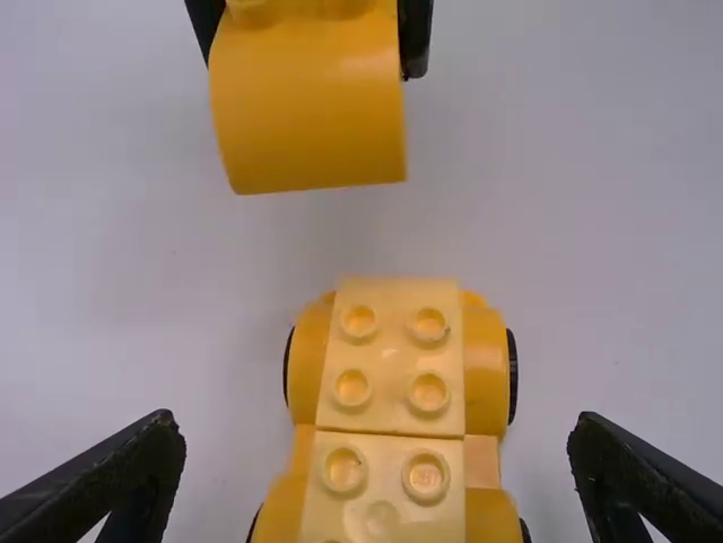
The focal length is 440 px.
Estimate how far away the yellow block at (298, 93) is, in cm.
7.3
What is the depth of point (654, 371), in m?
0.13
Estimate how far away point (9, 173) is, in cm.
21.8
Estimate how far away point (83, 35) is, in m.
0.29
